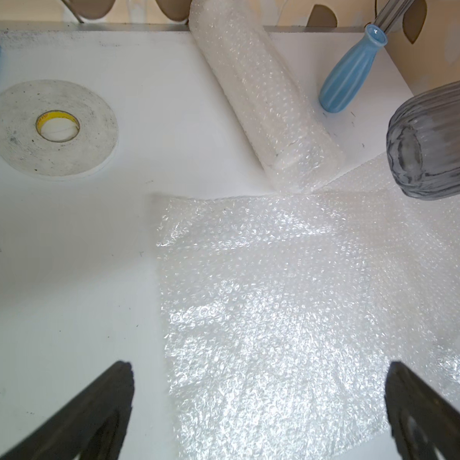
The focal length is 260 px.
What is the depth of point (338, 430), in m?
0.30
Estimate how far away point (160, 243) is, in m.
0.30
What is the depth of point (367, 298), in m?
0.37
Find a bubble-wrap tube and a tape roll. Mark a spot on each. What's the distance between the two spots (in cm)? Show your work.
Bubble-wrap tube: at (297, 152), depth ≈ 32.9 cm
Tape roll: at (32, 102), depth ≈ 29.2 cm
Gap across the image ≈ 31.2 cm
Depth gap = 32.9 − 29.2 = 3.7 cm
Total distance = √(gap across the image² + depth gap²) = √(31.2² + 3.7²) = 31.4 cm
